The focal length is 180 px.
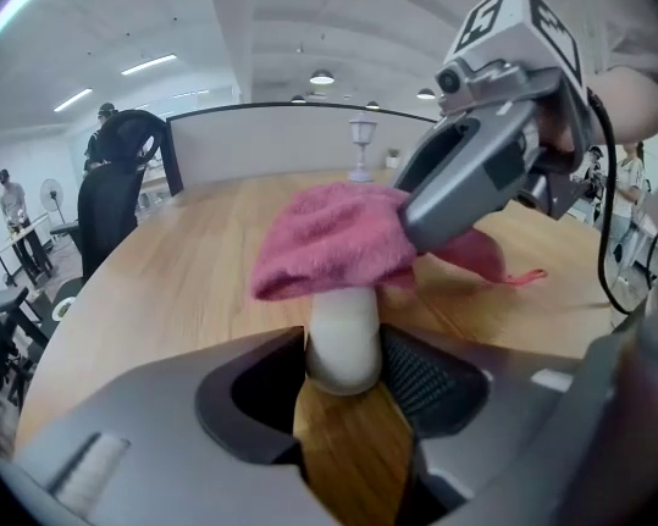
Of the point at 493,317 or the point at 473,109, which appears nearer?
the point at 473,109

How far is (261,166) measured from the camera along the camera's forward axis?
587 mm

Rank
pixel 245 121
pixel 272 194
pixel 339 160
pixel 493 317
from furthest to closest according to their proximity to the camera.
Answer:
1. pixel 339 160
2. pixel 245 121
3. pixel 272 194
4. pixel 493 317

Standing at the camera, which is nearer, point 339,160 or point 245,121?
point 245,121

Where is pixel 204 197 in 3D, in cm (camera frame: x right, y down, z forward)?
(-31.8, -15.8, 40.4)

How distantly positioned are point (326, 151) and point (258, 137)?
0.26 m

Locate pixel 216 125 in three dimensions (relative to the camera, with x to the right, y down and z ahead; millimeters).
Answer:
(-379, -437, 459)

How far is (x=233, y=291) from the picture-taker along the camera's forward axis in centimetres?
16.3

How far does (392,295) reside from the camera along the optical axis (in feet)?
0.51

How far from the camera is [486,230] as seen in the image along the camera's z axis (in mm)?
253

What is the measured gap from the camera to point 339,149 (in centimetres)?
63.6

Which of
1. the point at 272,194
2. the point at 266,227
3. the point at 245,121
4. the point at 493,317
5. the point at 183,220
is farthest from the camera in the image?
the point at 245,121

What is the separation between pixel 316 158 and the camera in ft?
2.06

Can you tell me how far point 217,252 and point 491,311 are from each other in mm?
298

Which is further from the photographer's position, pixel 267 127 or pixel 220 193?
pixel 267 127

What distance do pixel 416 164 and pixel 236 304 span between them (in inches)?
7.50

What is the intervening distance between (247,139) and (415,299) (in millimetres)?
678

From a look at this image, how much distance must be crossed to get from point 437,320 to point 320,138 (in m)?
0.69

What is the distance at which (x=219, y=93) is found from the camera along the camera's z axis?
3039 mm

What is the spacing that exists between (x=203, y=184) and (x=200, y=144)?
0.452 ft

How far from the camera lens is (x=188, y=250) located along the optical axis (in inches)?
8.43

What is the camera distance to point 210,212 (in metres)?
0.32

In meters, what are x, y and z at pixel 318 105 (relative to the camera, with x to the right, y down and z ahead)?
(-0.050, -0.555, 0.519)
